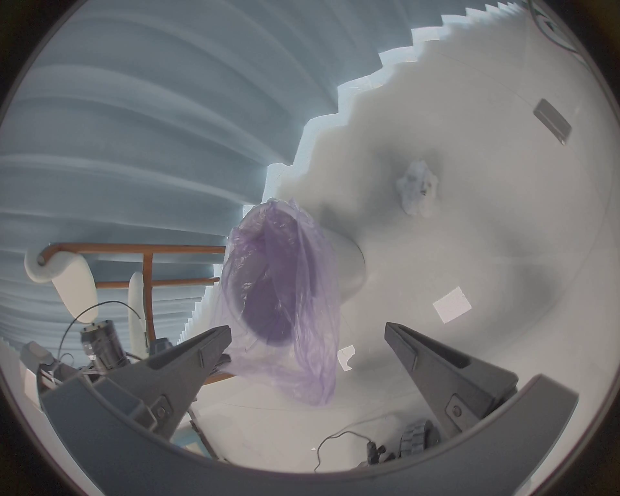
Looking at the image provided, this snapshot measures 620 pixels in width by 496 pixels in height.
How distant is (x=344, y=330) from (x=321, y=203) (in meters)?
0.358

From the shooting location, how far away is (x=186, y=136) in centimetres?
33.3

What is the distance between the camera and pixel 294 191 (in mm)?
553

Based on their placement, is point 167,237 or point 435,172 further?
point 167,237

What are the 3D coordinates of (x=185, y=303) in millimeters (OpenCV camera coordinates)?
(-814, 365, 918)

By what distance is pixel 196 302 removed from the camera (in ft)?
3.408

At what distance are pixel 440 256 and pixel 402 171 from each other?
0.214 meters

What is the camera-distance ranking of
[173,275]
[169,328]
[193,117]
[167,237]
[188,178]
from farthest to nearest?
[169,328] > [173,275] > [167,237] > [188,178] > [193,117]

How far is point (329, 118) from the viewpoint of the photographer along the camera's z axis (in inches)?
19.04

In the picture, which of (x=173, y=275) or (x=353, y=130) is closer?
(x=353, y=130)

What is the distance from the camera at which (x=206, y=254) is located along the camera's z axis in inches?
25.39

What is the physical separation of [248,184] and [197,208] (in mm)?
199

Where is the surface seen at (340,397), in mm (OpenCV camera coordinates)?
(96, 448, 389)

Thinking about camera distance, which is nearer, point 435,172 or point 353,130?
point 435,172

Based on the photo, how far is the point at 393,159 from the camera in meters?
0.361

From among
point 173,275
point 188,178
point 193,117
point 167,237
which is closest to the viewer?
point 193,117

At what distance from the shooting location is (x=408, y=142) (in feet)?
1.101

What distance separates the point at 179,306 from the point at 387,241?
1.251m

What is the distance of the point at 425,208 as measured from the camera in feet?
0.949

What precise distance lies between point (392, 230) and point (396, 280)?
0.114 metres

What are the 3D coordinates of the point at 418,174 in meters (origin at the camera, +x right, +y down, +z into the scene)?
(0.206, -0.137, 0.262)

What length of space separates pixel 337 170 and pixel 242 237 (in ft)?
1.116

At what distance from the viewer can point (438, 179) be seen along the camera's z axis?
296 millimetres
